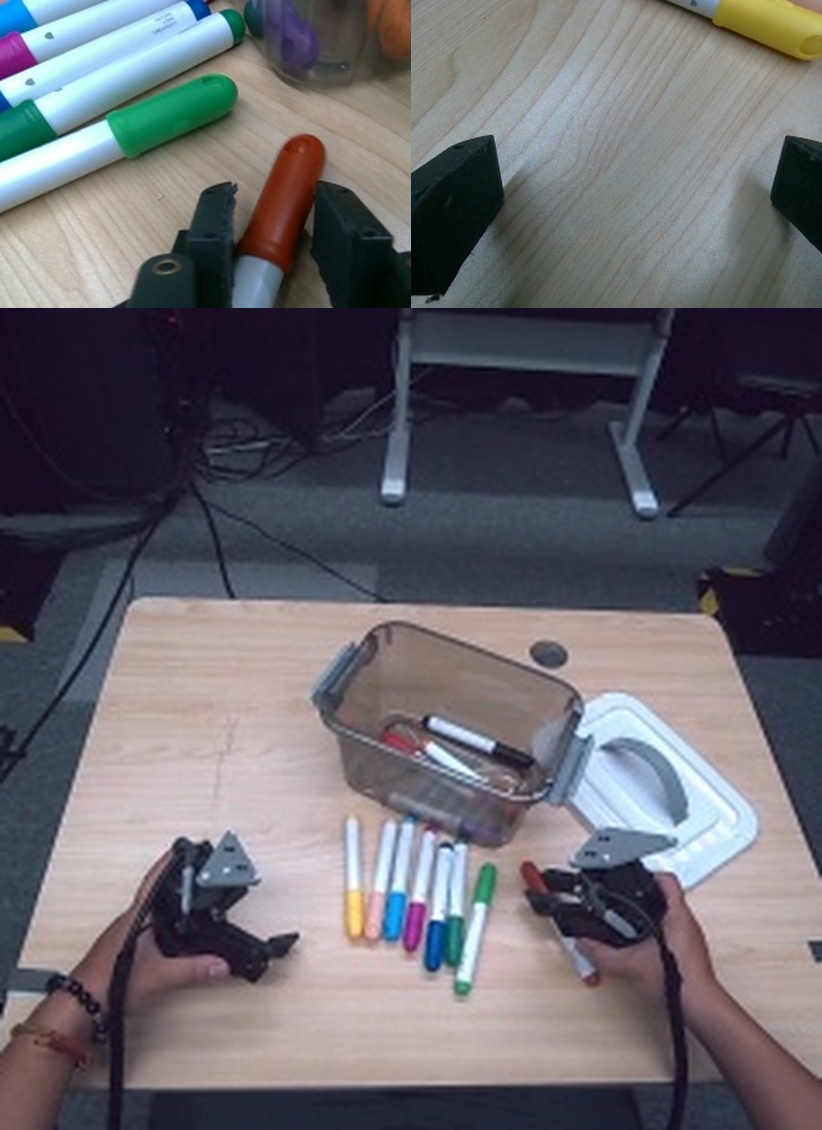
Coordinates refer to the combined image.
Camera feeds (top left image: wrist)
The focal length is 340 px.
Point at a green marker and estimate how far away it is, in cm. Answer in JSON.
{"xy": [150, 117], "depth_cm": 11.6}
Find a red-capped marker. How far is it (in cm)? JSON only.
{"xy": [292, 187], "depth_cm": 9.2}
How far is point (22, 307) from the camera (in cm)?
10.3
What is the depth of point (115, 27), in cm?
14.4
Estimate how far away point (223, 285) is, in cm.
6.9
